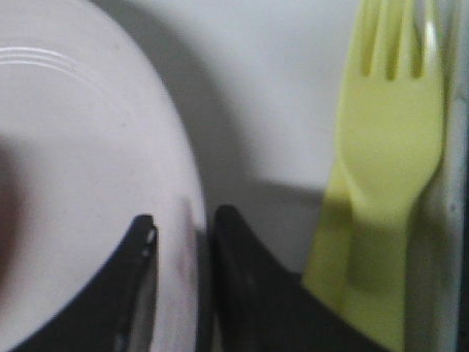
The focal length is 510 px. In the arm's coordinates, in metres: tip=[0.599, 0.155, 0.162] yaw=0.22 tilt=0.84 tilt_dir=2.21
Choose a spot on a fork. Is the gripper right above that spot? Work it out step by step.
Fork: pixel (389, 129)
Spot straight below the gripper: (194, 249)
Offset right in the image ≈ 0.045 m
Offset up in the image ≈ 0.027 m
Image right, in the arm's axes = (cos(yaw), sin(yaw)) = (cos(0.22), sin(0.22)) = (0.976, 0.218)
Image up, in the arm's axes = (-sin(yaw), cos(yaw)) = (-0.218, 0.976)
Move = offset right × image right + offset up × image up = 0.045 × (0.976, 0.218) + 0.027 × (-0.218, 0.976) = (0.038, 0.036) m
Goal = tip + move = (0.599, 0.155) + (0.038, 0.036) = (0.637, 0.191) m
Distance to move = √(0.038² + 0.036²) = 0.052 m
Lined up (within 0.02 m)? 0.052 ≥ 0.02, so no
